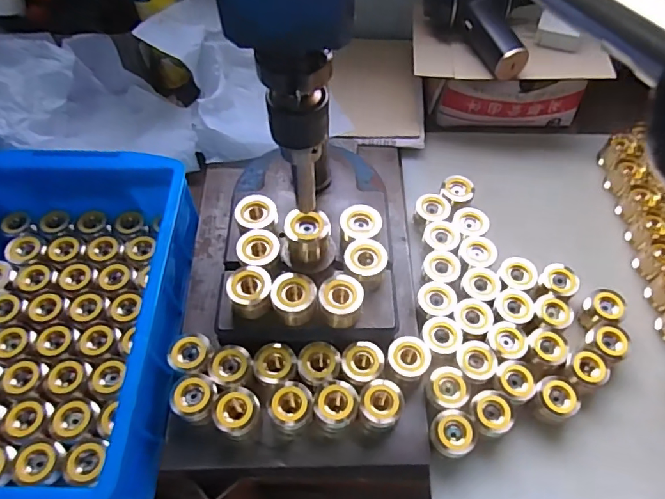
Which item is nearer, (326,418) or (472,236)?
(326,418)

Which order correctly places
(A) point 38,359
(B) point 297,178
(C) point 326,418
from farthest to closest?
1. (A) point 38,359
2. (C) point 326,418
3. (B) point 297,178

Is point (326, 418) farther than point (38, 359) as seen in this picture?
No

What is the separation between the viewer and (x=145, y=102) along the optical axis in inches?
27.40

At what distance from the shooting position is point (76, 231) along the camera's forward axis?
0.558 meters

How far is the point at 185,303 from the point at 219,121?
0.797ft

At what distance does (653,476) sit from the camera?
453 mm

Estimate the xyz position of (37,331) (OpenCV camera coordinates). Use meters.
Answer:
(-0.295, 0.083, 0.490)

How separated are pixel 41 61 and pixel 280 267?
0.417 meters

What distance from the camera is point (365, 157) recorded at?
64.0 centimetres

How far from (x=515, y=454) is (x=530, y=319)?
0.450 feet

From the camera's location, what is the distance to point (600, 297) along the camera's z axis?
517mm

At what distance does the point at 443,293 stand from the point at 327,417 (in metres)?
0.183

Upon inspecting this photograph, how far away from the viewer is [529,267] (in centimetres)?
52.9

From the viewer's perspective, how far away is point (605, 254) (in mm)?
583

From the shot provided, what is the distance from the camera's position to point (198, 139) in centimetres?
63.2

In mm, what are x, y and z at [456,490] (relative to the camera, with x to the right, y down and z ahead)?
(116, 225, 434)

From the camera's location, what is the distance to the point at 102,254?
544 millimetres

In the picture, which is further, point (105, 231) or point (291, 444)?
point (105, 231)

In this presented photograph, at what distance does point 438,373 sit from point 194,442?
241 millimetres

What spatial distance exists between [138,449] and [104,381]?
9.4 cm

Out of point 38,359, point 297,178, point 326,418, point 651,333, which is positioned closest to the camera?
point 297,178

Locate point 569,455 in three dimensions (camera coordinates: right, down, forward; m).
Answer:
(0.235, 0.205, 0.458)
